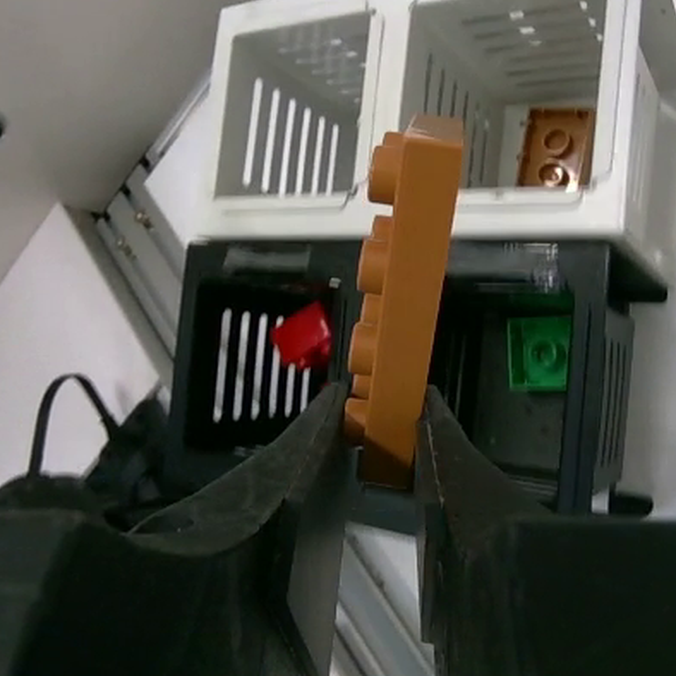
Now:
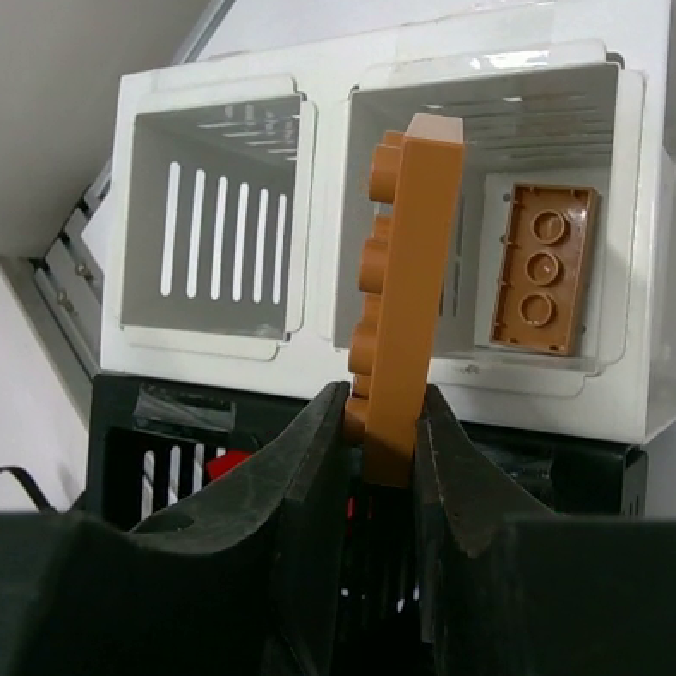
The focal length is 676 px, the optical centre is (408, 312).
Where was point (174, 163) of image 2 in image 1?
[258, 79]
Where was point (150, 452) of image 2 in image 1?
[228, 310]
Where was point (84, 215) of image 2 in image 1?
[146, 169]
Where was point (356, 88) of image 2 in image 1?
[415, 1]
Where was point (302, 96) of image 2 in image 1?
[372, 11]
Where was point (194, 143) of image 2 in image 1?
[273, 67]
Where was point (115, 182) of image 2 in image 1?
[215, 89]
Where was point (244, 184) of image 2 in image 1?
[308, 108]
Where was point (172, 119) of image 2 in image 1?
[263, 38]
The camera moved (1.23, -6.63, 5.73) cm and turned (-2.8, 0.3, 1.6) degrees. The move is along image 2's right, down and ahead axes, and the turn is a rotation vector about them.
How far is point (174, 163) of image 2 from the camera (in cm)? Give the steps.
Match in image 1: (258, 79)
Lens distortion: small
Corrected for the turn = (258, 79) rotated by (2.8, -0.3, -1.6) degrees = (244, 46)
Disparity in y = 46 - 163 = -117 px
Pixels from centre = 46 - 312 = -266 px
Depth = (focal length · move down - pixels from centre · move ahead) / disparity = (676 · (-6.63) - (-266) · 5.73) / (-117) = (-4481.88 - (-1524.18)) / (-117) = -2957.7 / (-117) = 25.3 cm
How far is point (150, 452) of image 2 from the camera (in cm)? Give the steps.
Match in image 1: (228, 310)
Lens distortion: small
Corrected for the turn = (228, 310) rotated by (2.8, -0.3, -1.6) degrees = (224, 282)
Disparity in y = 282 - 452 = -170 px
Pixels from centre = 282 - 312 = -30 px
Depth = (focal length · move down - pixels from centre · move ahead) / disparity = (676 · (-6.63) - (-30) · 5.73) / (-170) = (-4481.88 - (-171.9)) / (-170) = -4309.98 / (-170) = 25.4 cm
